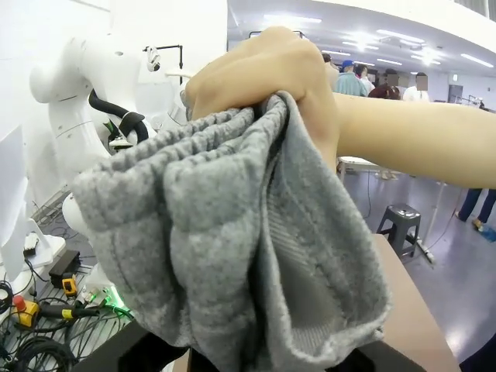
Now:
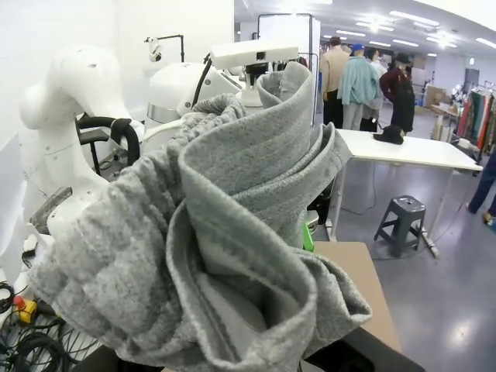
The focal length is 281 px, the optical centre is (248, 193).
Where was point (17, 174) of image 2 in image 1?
[19, 167]
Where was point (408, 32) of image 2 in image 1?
[394, 51]
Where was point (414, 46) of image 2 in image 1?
[398, 65]
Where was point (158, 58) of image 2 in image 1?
[156, 68]
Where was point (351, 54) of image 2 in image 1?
[341, 70]
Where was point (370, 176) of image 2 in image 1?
[361, 189]
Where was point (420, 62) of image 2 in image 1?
[404, 80]
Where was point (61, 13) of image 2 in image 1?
[59, 19]
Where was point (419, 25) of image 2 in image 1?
[405, 43]
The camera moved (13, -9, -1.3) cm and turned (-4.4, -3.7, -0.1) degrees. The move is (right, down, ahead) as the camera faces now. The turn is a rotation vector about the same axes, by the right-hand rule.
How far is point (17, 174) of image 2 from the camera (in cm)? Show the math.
Match in image 1: (19, 167)
Lens distortion: too large to triangulate
Depth by eye ≈ 87.4 cm
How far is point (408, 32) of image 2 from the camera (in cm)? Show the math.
Match in image 1: (394, 51)
Lens distortion: too large to triangulate
Depth by eye ≈ 472.1 cm
